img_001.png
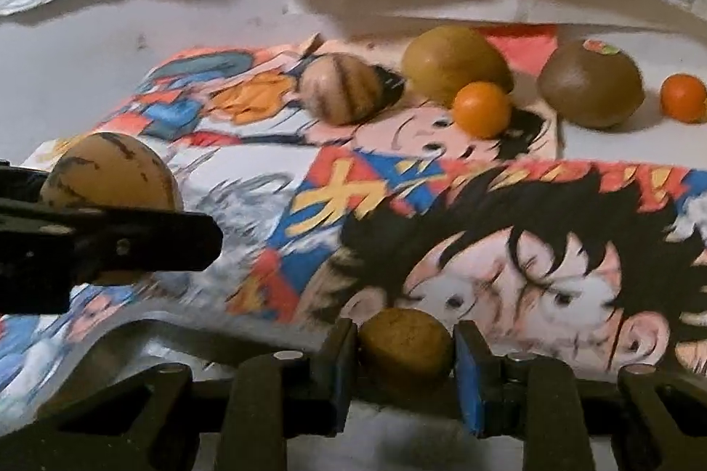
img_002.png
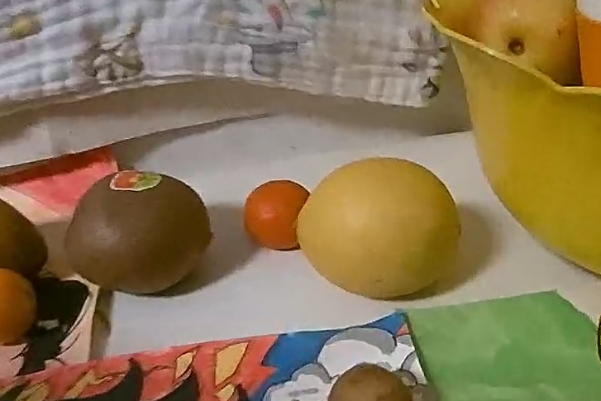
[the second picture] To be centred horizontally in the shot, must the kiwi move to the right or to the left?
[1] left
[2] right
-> [2]
